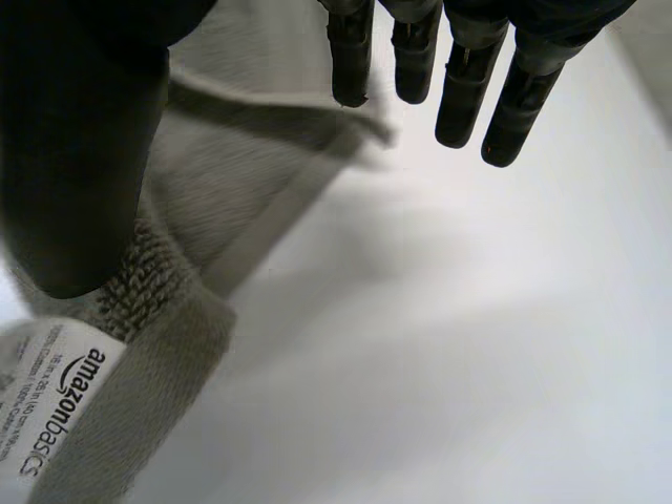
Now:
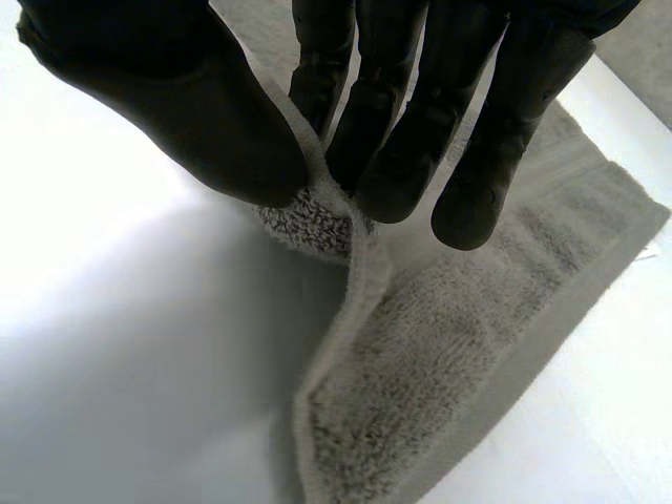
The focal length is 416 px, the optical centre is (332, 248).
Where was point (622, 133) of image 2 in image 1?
[642, 209]
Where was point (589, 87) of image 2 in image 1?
[625, 154]
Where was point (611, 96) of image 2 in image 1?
[649, 166]
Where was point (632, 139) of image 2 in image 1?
[652, 216]
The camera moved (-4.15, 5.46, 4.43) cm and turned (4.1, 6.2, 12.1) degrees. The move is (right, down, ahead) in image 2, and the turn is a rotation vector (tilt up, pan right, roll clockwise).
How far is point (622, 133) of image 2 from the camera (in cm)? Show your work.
Match in image 1: (642, 209)
Lens distortion: small
Corrected for the turn = (642, 209) rotated by (-4.1, -6.2, -12.1) degrees = (564, 186)
Shift in x = 564 - 622 = -58 px
Pixels from centre = 564 - 332 = 232 px
Depth = (focal length · move right - pixels from centre · move ahead) / shift = (416 · (-4.15) - 232 · 4.43) / (-58) = (-1726.4 - 1027.76) / (-58) = -2754.16 / (-58) = 47.5 cm
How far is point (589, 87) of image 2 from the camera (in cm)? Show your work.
Match in image 1: (625, 154)
Lens distortion: small
Corrected for the turn = (625, 154) rotated by (-4.1, -6.2, -12.1) degrees = (538, 140)
Shift in y = 140 - 87 = 53 px
Pixels from centre = 140 - 248 = -108 px
Depth = (focal length · move down - pixels from centre · move ahead) / shift = (416 · 5.46 - (-108) · 4.43) / 53 = (2271.36 - (-478.44)) / 53 = 2749.8 / 53 = 51.9 cm
